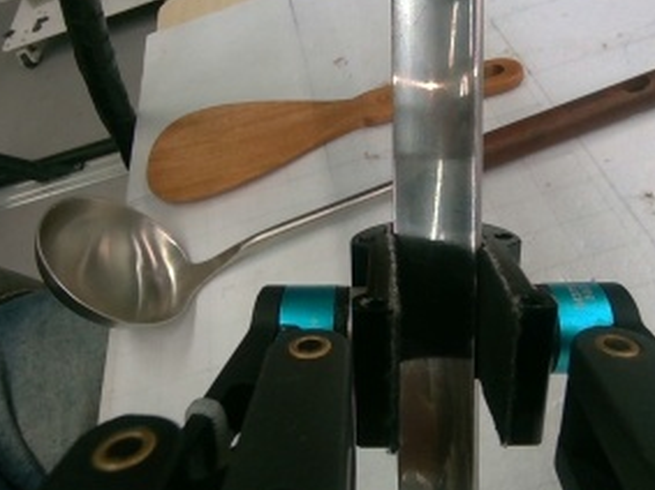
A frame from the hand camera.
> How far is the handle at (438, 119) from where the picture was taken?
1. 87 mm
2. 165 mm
1. 87 mm
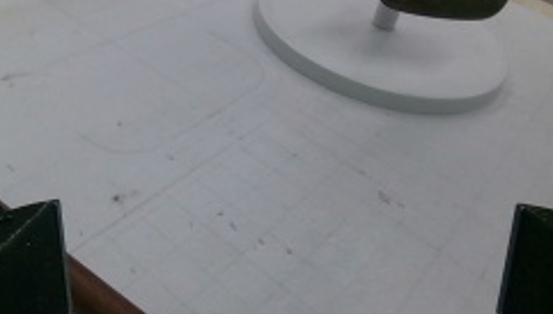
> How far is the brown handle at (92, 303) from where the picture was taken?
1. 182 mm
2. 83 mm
1. 182 mm
